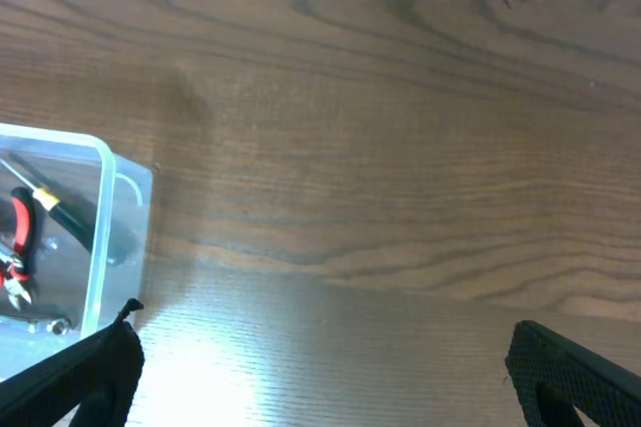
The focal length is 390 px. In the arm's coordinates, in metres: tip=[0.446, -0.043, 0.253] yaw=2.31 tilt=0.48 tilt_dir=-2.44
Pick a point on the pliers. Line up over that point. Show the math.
Pliers: pixel (10, 273)
Where the gripper would land: (317, 265)
Error right in the picture ≈ -0.271 m
Error up in the picture ≈ -0.008 m
Picture right, in the arm's axes = (cos(yaw), sin(yaw)) = (cos(2.31), sin(2.31)) = (-0.674, 0.739)
Picture up, in the arm's axes = (-sin(yaw), cos(yaw)) = (-0.739, -0.674)
Move = error right × picture right + error up × picture up = -0.271 × (-0.674, 0.739) + (-0.008) × (-0.739, -0.674) = (0.189, -0.195) m
Target = tip + move = (0.446, -0.043) + (0.189, -0.195) = (0.635, -0.238) m
Length of the move = √(0.189² + (-0.195)²) = 0.272 m
Lined up already (within 0.02 m)? 0.272 ≥ 0.02, so no
